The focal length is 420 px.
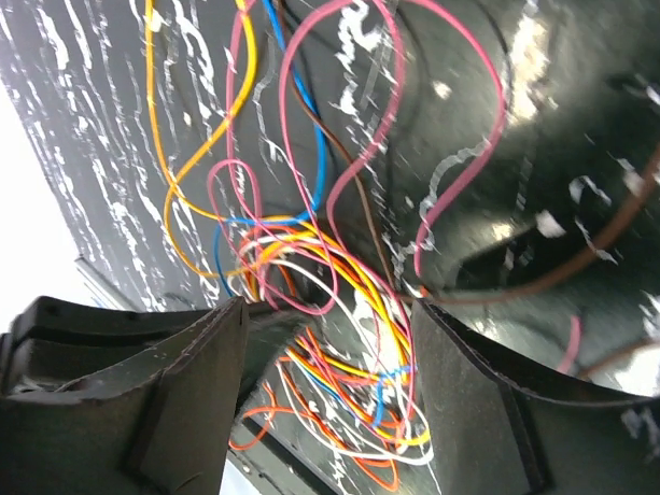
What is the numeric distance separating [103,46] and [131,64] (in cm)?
3.5

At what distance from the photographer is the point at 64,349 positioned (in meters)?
0.169

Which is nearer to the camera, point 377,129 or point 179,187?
point 377,129

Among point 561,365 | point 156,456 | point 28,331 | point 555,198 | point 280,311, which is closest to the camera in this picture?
point 156,456

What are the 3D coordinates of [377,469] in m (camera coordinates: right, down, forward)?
(0.029, 0.136, 0.254)

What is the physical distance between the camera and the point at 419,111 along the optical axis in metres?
0.129

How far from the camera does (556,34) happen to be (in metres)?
0.096

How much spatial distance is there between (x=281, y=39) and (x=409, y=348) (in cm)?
13.2

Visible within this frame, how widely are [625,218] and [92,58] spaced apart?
0.318 meters

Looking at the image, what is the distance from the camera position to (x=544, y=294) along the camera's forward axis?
12.6 cm

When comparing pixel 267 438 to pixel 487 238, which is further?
pixel 267 438

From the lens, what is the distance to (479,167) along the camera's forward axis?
123mm

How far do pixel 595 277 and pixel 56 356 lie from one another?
7.50 inches

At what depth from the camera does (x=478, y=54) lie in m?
0.109

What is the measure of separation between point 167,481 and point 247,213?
0.538ft

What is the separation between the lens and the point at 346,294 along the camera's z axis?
0.647 feet

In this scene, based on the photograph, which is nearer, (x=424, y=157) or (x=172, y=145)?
(x=424, y=157)

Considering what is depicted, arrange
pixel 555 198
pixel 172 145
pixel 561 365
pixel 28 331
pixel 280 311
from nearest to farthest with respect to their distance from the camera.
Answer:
pixel 555 198, pixel 561 365, pixel 28 331, pixel 280 311, pixel 172 145

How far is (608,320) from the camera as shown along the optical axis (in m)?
0.116

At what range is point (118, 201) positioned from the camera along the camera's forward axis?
375 mm

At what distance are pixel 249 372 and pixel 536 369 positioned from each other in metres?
0.162

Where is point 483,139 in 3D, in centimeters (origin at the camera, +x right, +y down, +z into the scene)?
(4.3, -3.1, 11.8)

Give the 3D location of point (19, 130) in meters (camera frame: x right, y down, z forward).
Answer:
(-0.392, -0.148, 0.531)
